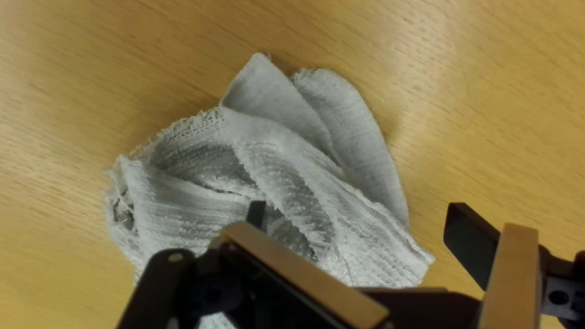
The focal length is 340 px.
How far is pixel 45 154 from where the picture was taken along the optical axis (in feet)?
0.701

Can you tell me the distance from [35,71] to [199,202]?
0.122 m

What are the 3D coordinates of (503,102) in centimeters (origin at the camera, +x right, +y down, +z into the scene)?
(12.7, -3.9, 20.3)

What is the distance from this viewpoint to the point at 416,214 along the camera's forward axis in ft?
0.758

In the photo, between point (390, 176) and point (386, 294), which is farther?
point (390, 176)

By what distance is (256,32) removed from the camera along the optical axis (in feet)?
0.620

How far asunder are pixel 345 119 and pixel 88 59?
0.154m

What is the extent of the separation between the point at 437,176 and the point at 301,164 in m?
0.094

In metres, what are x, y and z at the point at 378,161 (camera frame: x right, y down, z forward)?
(0.053, -0.003, 0.209)

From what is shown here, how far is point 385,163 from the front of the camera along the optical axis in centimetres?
21.0

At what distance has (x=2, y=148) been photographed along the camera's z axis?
212mm

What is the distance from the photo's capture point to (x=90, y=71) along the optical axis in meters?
0.196

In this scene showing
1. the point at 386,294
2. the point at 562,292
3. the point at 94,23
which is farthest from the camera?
the point at 94,23

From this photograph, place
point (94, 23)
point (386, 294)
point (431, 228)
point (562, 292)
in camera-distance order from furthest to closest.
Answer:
1. point (431, 228)
2. point (94, 23)
3. point (562, 292)
4. point (386, 294)

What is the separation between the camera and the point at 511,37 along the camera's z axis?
19.0 centimetres

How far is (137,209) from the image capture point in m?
0.187

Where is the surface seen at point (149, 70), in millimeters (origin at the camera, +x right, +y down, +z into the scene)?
(-84, -56, 196)

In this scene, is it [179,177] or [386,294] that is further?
[179,177]

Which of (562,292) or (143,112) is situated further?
(143,112)

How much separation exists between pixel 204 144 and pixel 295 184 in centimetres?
6.1

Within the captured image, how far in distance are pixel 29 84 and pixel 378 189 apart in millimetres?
220

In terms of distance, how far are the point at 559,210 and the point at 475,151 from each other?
0.079 metres

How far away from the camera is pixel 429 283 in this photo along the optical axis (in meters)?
0.252
